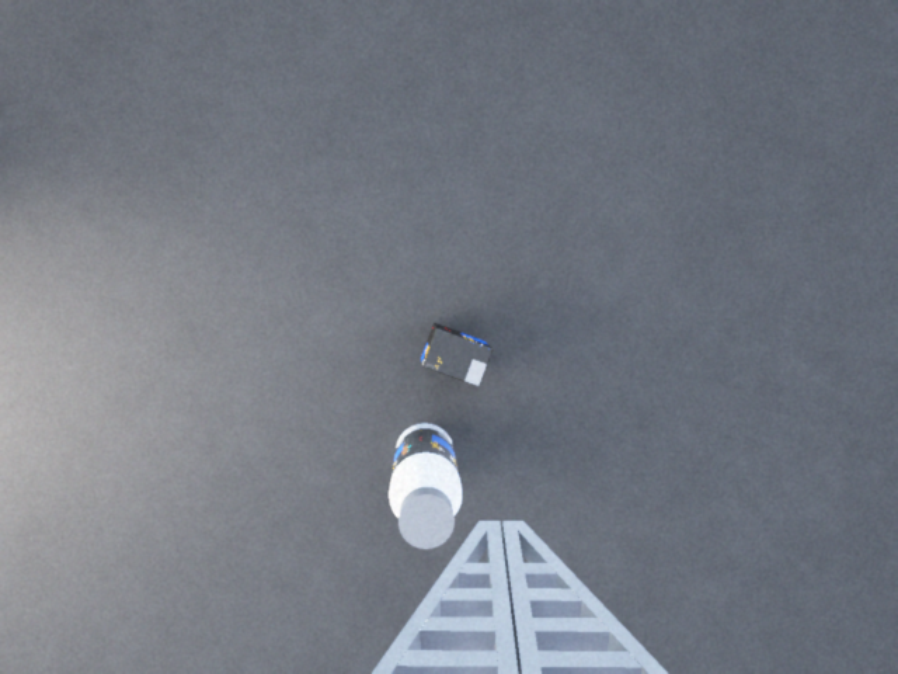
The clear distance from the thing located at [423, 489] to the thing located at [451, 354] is 5 centimetres.
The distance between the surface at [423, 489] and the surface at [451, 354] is 9 centimetres.
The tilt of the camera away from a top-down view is 5°.
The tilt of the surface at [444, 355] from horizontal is 0°.
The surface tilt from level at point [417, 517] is 0°.
